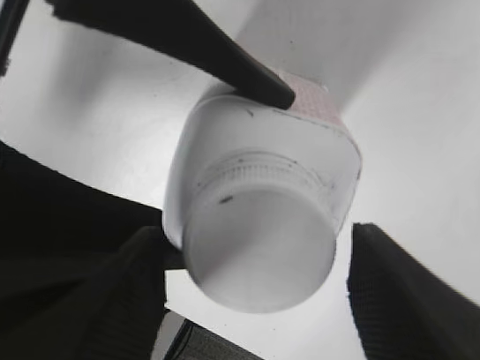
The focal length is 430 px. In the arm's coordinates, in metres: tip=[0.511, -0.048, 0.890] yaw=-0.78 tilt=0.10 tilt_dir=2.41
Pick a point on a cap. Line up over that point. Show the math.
Cap: at (258, 246)
Spot straight below the gripper: (258, 258)
Error right in the picture ≈ 0.001 m
Error up in the picture ≈ 0.012 m
Picture right, in the arm's axes = (cos(yaw), sin(yaw)) = (cos(-0.78), sin(-0.78)) = (0.711, -0.703)
Picture up, in the arm's axes = (-sin(yaw), cos(yaw)) = (0.703, 0.711)
Move = error right × picture right + error up × picture up = 0.001 × (0.711, -0.703) + 0.012 × (0.703, 0.711) = (0.009, 0.008) m
New position = tip + move = (0.511, -0.048) + (0.009, 0.008) = (0.520, -0.040) m
Distance to move = √(0.009² + 0.008²) = 0.012 m
Lined up already (within 0.02 m)? 0.012 < 0.02, so yes
